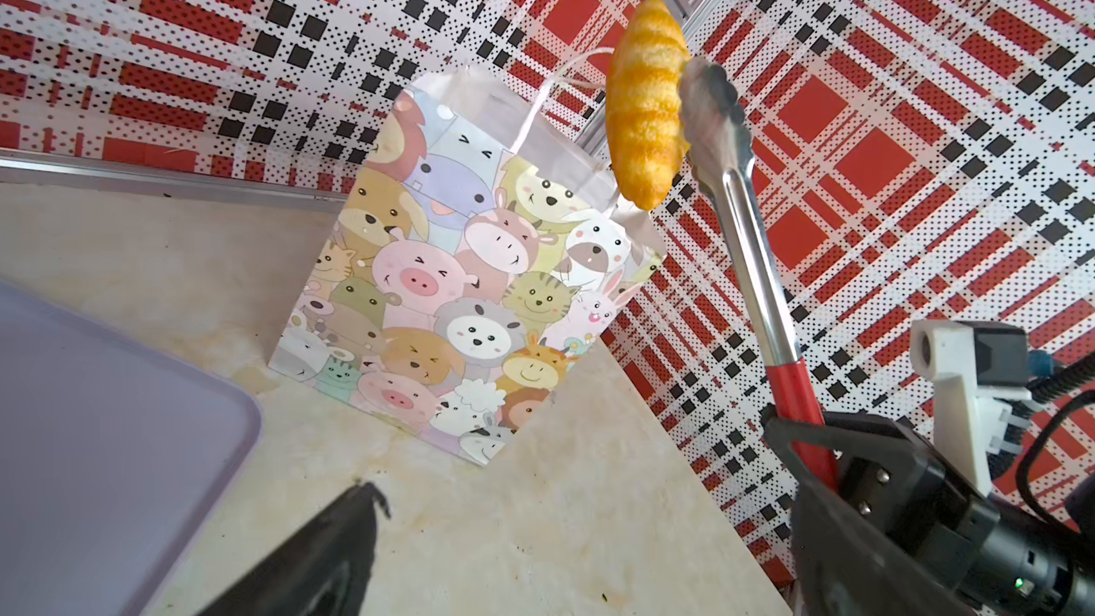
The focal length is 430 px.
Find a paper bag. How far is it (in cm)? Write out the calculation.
Pixel: (451, 281)
Edges: (346, 204), (600, 331)
Size in the image = sqrt((600 - 346)^2 + (331 - 204)^2) = 284 px
Physical size ≈ 20.3 cm
Distance from the camera = focal length * physical size / size in the image = 430 * 20.3 / 284 = 30.7 cm
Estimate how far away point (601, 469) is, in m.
0.538
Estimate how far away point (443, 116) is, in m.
0.254
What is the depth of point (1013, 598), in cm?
22.4
